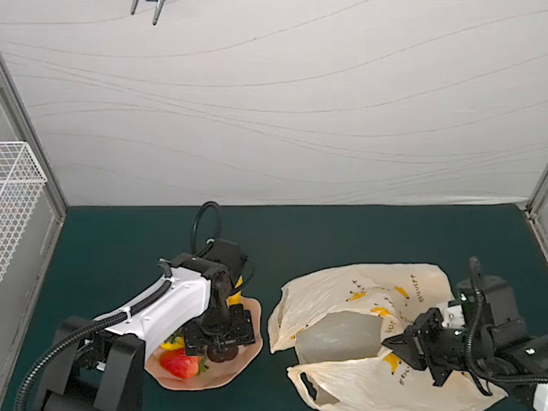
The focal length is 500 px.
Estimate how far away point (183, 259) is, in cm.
71.6
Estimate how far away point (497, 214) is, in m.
1.262
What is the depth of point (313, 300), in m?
0.927
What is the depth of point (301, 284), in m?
0.965
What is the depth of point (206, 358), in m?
0.936
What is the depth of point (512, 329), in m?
0.636
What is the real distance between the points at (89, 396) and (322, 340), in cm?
55.6
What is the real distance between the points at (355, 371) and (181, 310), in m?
0.293
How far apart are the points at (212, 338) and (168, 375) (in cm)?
15.7
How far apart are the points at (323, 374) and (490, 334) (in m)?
0.250
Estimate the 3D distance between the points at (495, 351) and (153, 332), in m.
0.421
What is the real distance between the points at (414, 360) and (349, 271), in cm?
28.3
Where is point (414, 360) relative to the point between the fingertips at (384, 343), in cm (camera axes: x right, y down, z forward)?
2.9, 1.1, -7.7
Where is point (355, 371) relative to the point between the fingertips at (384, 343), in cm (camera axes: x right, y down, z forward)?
-5.7, 3.1, -5.8
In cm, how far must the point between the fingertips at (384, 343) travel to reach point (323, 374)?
12.6
